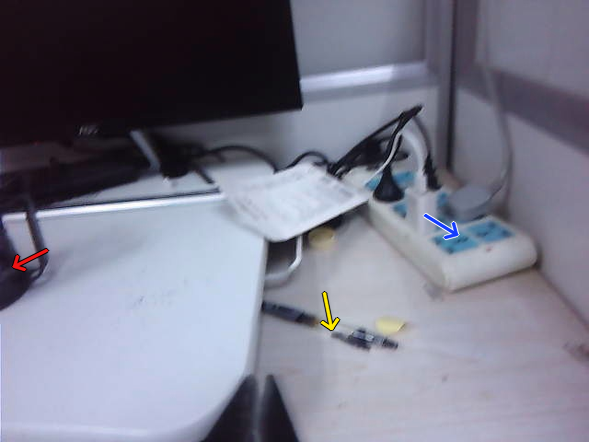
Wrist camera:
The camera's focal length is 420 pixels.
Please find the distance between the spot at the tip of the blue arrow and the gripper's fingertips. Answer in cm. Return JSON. {"answer_cm": 37.0}
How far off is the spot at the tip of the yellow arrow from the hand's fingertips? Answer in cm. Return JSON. {"answer_cm": 28.6}
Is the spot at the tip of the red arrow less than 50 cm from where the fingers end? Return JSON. {"answer": true}
